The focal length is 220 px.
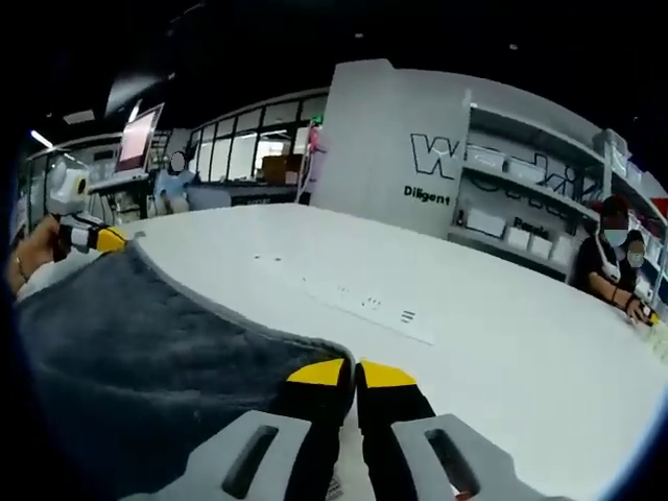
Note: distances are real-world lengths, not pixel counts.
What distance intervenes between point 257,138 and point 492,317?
4605 mm

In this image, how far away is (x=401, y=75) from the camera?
73.72 inches

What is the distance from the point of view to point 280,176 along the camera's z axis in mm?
2873

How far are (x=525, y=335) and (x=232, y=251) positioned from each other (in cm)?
45.8

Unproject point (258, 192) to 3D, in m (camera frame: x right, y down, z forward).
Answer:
(-0.935, -0.723, 2.122)

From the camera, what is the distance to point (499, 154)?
151.0cm

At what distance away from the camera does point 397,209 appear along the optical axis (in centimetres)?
239.8

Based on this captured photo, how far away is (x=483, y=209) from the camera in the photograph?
77.17 inches

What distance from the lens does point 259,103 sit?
3295 mm

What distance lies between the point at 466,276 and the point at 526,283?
0.225 m

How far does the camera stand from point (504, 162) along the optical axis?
5.113 feet

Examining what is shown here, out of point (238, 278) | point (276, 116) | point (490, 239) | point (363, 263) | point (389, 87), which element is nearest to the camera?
point (238, 278)

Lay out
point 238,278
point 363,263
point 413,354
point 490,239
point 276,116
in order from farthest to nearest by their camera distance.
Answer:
point 276,116 > point 490,239 > point 363,263 > point 238,278 > point 413,354

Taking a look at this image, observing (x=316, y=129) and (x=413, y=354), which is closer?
(x=413, y=354)

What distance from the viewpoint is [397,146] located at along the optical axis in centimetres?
219.5

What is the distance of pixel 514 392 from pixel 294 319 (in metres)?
0.215

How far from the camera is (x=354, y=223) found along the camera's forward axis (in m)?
0.720

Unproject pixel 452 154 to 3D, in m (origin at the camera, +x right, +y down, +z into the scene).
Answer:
(1.129, -1.137, 1.979)

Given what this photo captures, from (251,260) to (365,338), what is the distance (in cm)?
21.2

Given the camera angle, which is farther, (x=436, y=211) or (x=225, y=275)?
(x=436, y=211)

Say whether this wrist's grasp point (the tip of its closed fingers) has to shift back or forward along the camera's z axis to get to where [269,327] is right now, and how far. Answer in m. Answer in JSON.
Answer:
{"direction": "forward", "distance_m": 0.053}

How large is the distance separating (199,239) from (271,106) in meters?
4.274

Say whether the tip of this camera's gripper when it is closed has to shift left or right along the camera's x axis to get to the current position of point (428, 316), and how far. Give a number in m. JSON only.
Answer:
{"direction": "right", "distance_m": 0.083}

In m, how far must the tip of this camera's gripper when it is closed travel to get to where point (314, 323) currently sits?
0.082

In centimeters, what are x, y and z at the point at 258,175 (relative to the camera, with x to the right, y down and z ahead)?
(-144.5, -139.0, 321.2)

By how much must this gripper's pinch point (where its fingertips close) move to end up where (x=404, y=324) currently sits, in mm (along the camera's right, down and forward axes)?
(49, 11, 92)

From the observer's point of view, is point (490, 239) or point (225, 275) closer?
point (225, 275)
